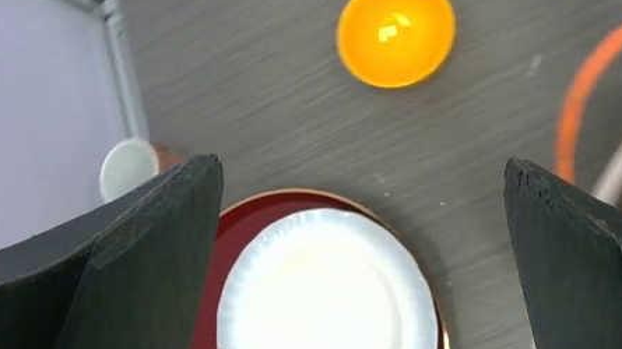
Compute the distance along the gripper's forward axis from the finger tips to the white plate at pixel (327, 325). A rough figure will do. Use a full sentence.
The remaining forward travel before the fingers are even with the white plate at pixel (327, 325) is 0.08 m.
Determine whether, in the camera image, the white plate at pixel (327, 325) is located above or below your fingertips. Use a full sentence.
The white plate at pixel (327, 325) appears below the fingertips in the camera image.
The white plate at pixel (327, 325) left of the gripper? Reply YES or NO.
YES
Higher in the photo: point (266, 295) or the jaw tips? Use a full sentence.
The jaw tips are higher in the photo.
